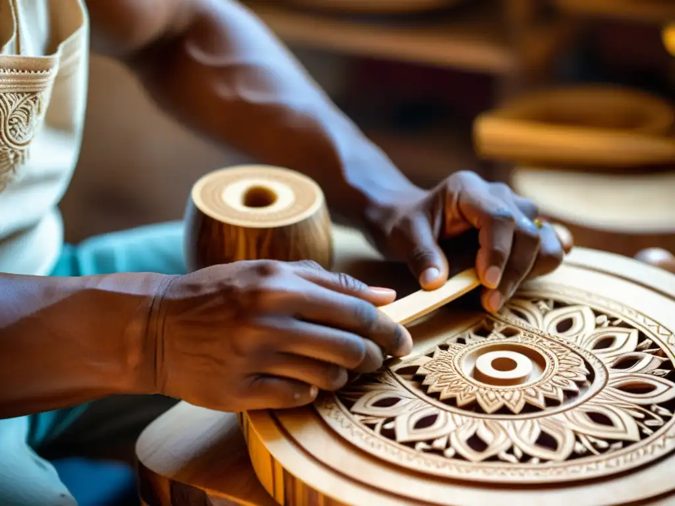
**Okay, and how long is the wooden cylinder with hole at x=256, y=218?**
9.0 centimeters

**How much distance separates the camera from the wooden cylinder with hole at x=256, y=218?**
74.6 centimeters

